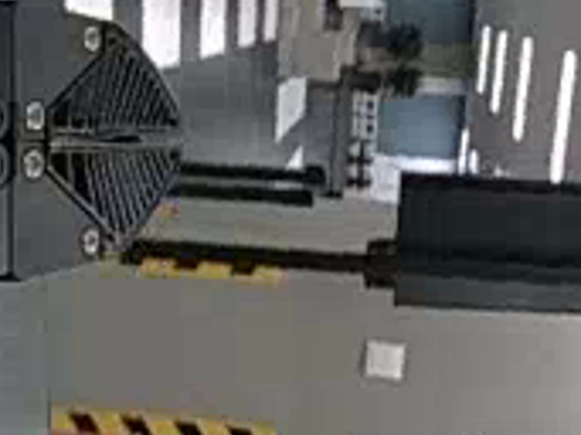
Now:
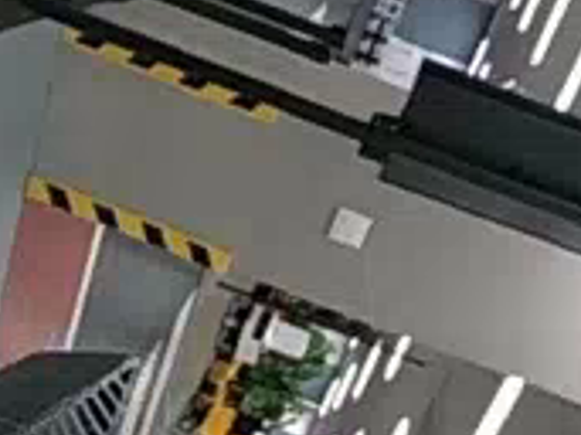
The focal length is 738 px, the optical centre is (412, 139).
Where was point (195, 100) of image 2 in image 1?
[195, 282]
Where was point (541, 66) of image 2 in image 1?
[524, 140]
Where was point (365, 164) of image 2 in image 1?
[376, 294]
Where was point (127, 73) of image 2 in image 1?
[120, 277]
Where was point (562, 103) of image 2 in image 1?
[555, 172]
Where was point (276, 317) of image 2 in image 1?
out of view
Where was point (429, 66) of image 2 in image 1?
[408, 178]
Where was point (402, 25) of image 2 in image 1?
[382, 141]
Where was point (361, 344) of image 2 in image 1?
out of view
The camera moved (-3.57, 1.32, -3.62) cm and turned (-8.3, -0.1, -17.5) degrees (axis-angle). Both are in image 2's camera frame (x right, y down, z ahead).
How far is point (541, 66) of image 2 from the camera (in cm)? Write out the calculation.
Same point in image 1: (524, 140)
Lens distortion: small
Corrected for the turn = (524, 140) rotated by (8.3, 0.1, 17.5) degrees = (537, 68)
Parallax in x = 537 - 541 = -4 px, too small to triangulate
Depth by eye ≈ 798.9 cm
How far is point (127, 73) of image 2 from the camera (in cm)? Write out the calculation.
Same point in image 1: (120, 277)
Lens distortion: small
Corrected for the turn = (120, 277) rotated by (8.3, 0.1, 17.5) degrees = (112, 77)
Parallax in x = 112 - 127 = -15 px
Pixels from centre = 112 - 412 = -300 px
Depth = (focal length * move right - pixels from centre * move ahead) / parallax = (738 * (-3.57) - (-300) * (-3.62)) / (-15) = (-2634.66 - 1086) / (-15) = -3720.66 / (-15) = 248.0 cm
